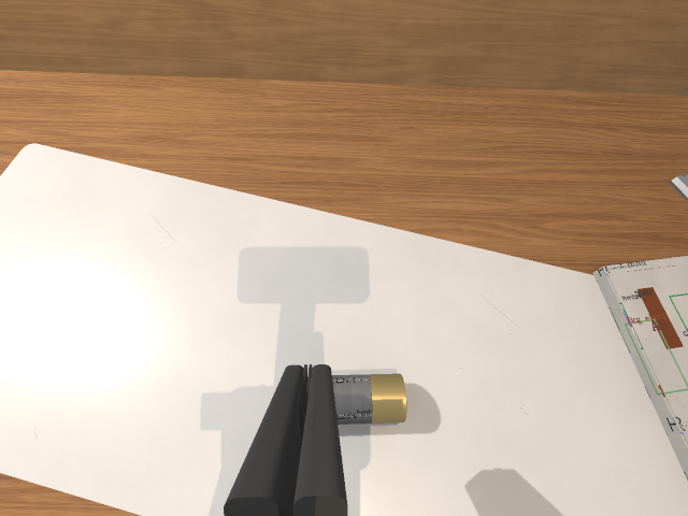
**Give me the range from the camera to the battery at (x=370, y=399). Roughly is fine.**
About 20 centimeters.

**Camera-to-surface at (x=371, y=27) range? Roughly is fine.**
About 54 centimeters.

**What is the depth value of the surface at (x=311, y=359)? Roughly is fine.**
About 23 centimeters.

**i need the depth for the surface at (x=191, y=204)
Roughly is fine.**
About 28 centimeters.

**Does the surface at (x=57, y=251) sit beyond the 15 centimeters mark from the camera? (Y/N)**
Y.

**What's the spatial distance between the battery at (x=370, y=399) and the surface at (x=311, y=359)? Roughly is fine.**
About 5 centimeters.

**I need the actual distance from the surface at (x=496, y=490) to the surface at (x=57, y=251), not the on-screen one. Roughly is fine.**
About 31 centimeters.

